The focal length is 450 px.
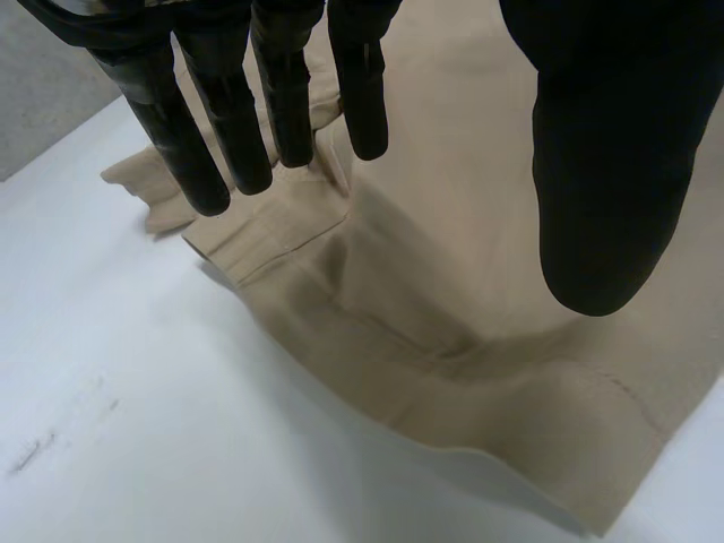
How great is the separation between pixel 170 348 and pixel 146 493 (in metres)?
0.077

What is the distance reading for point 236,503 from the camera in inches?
6.65

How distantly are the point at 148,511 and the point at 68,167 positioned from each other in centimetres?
51.1

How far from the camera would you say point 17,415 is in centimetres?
25.3

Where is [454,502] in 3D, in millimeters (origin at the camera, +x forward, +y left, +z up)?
(142, -29, -73)

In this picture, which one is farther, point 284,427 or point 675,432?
point 284,427

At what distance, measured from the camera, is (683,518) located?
12.2cm

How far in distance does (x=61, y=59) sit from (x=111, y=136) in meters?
0.185

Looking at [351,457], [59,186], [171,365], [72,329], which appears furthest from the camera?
[59,186]

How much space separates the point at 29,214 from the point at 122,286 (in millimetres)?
285

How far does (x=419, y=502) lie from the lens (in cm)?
14.6

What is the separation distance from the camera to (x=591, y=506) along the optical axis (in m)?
0.127

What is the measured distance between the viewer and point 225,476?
0.178 m

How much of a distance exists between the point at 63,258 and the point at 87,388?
0.177 m

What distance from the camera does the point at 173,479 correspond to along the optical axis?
0.612ft

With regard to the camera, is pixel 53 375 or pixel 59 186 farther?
pixel 59 186

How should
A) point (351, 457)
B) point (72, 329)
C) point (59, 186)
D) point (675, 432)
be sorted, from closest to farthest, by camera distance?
point (675, 432) < point (351, 457) < point (72, 329) < point (59, 186)

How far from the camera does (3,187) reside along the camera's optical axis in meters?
0.611

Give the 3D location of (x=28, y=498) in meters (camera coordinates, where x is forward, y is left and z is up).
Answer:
(0.208, 0.158, -0.106)

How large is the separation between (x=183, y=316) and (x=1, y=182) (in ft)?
1.896

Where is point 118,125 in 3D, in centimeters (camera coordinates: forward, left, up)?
(58.7, 32.6, 20.1)

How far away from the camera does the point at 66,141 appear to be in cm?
64.1

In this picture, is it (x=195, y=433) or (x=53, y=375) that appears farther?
(x=53, y=375)
